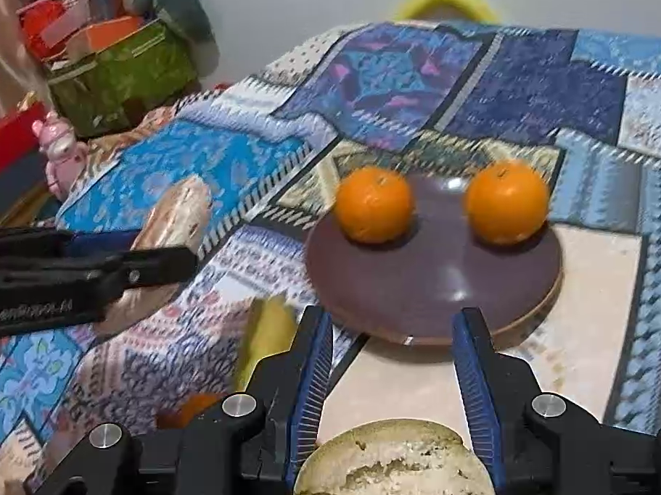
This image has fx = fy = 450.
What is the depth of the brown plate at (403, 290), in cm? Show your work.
Real size ~ 19.0 cm
Edges: (304, 256), (562, 264)
Size in the image = sqrt((562 - 304)**2 + (264 - 256)**2) = 258 px
Depth = focal length * real size / size in the image = 450 * 19.0 / 258 = 33.1 cm
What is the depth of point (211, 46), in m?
1.602
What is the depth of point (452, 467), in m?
0.076
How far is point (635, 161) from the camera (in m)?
0.416
